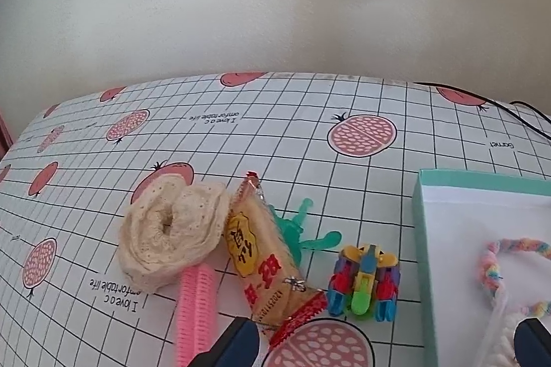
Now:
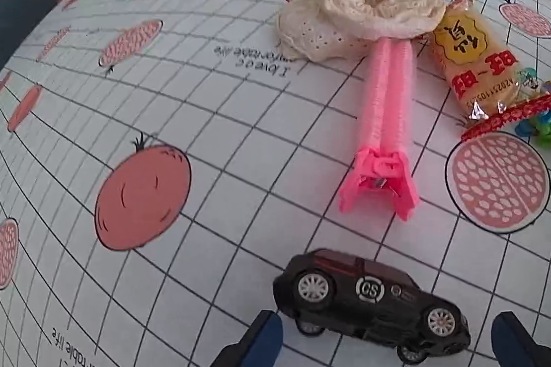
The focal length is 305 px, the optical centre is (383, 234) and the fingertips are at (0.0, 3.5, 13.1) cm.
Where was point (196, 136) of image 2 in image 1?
out of view
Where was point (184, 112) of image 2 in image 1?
[83, 349]
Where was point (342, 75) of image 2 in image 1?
[172, 303]
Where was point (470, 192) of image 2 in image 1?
out of view
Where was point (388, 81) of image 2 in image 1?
[190, 313]
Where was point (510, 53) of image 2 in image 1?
[284, 251]
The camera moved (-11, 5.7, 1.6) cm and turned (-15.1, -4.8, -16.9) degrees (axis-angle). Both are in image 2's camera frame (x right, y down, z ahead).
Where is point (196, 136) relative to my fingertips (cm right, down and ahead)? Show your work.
Match in image 1: out of view, so can't triangulate
Estimated depth ≈ 14.5 cm
Right of the camera ≈ -10.8 cm
Down from the camera ≈ -5.6 cm
From the fingertips = (right, down, depth) - fingertips = (-10.8, -5.6, 14.5) - (0.0, 3.5, 13.1) = (-10.8, -9.1, 1.4) cm
Between the fingers? no
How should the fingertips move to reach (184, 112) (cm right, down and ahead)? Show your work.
Match in image 1: (83, 349)
Lens distortion: too large to triangulate
Estimated depth ≈ 14.9 cm
Right of the camera ≈ -12.5 cm
Down from the camera ≈ -7.6 cm
From the fingertips = (right, down, depth) - fingertips = (-12.5, -7.6, 14.9) - (0.0, 3.5, 13.1) = (-12.5, -11.1, 1.8) cm
Between the fingers? no
